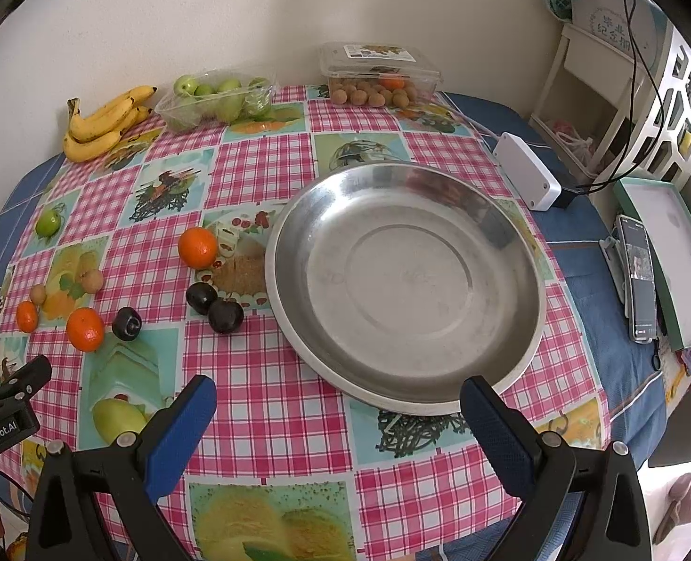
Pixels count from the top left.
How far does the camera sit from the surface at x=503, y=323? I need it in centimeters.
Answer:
roughly 22 cm
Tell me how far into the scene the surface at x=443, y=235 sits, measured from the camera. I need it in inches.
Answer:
roughly 11 in
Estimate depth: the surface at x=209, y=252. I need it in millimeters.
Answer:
roughly 221 mm
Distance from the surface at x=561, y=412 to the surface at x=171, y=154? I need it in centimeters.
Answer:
roughly 54 cm
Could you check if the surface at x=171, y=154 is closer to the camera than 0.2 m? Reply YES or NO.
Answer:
NO
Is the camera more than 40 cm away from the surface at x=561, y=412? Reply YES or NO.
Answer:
NO
